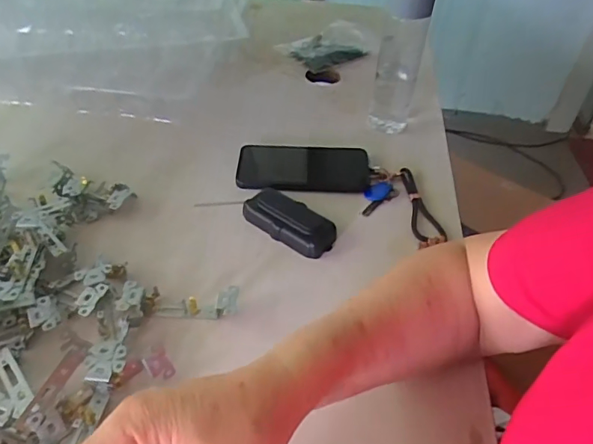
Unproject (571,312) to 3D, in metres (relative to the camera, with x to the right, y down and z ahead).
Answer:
(0.177, 0.059, 0.303)

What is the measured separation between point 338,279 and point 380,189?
0.160m

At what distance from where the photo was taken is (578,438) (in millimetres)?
234

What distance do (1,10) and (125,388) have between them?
0.447 metres

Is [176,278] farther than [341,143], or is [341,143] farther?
[341,143]

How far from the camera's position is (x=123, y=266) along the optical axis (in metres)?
0.467

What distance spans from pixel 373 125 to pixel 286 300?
1.215 ft

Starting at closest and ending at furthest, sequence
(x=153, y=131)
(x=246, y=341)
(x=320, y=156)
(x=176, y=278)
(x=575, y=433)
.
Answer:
(x=575, y=433) < (x=246, y=341) < (x=176, y=278) < (x=153, y=131) < (x=320, y=156)

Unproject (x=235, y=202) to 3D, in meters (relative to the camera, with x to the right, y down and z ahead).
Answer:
(-0.075, -0.025, 0.589)

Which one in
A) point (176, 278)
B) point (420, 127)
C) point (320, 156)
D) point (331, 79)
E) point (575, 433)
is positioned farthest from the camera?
point (331, 79)

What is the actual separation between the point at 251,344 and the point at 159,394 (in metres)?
0.180

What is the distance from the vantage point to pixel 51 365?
0.397 m

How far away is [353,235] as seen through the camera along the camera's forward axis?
541mm

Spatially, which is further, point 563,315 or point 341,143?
point 341,143

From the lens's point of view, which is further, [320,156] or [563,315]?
[320,156]

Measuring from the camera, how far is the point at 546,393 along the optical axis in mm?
262

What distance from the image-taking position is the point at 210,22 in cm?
58.1

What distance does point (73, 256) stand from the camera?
479 millimetres

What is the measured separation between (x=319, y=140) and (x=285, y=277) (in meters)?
0.268

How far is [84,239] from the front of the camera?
497mm

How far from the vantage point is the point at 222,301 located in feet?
1.448

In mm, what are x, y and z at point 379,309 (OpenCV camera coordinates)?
(59, 62, 338)

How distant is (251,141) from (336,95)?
23.5 cm
